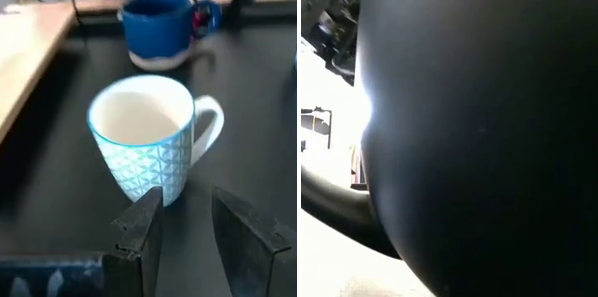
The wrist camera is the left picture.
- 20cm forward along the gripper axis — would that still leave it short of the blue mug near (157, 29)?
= yep
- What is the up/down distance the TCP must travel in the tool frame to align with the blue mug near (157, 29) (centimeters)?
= 8.8 up
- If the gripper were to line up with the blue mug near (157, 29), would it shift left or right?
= left
